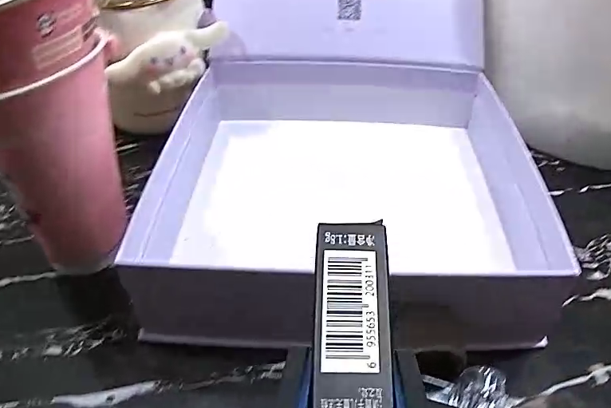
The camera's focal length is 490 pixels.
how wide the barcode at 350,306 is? About 1.3 centimetres
